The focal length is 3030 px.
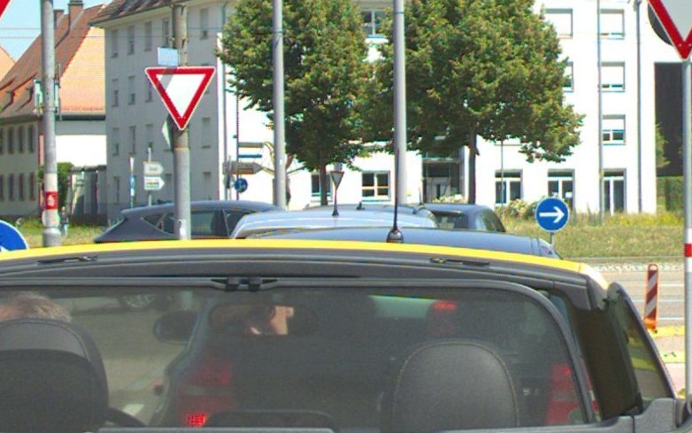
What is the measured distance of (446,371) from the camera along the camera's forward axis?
4664mm

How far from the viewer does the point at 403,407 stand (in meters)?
4.65

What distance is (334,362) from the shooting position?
4676 millimetres

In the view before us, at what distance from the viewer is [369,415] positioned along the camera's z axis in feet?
15.3

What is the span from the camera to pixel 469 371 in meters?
4.66

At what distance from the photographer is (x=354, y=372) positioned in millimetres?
4684

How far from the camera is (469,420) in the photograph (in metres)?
4.67

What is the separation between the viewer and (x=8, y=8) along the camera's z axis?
70.1 feet

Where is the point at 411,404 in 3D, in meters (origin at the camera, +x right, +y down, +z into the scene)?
(0.10, 0.29, 4.64)

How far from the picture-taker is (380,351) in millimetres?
4664
